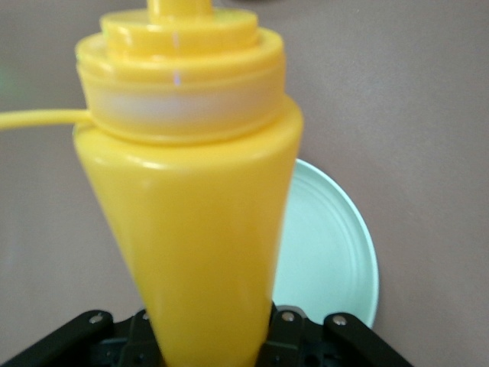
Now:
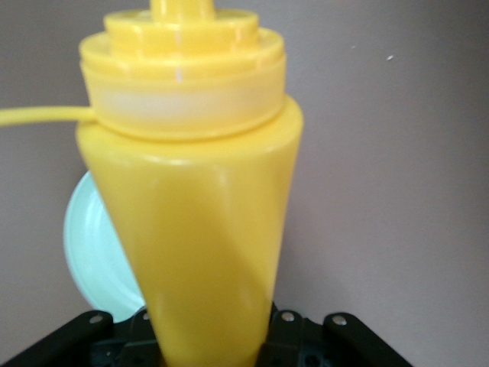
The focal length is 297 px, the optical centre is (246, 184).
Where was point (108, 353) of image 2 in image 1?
on the gripper
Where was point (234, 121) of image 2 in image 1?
moved
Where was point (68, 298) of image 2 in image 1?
hidden
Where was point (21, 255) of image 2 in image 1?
[122, 280]
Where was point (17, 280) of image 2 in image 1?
[117, 306]
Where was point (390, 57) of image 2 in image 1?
out of view
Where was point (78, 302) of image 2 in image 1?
hidden
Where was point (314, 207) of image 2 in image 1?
[459, 229]
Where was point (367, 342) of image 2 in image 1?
on the gripper
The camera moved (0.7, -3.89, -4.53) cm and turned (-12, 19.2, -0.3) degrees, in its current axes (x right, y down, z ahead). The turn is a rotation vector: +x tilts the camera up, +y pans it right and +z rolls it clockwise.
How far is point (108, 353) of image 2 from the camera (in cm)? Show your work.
In image 1: it moves with the camera, so can't triangulate
Estimated depth: about 10.2 cm
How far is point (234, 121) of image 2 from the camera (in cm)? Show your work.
In image 1: it moved, so can't triangulate
Estimated depth: about 8.5 cm
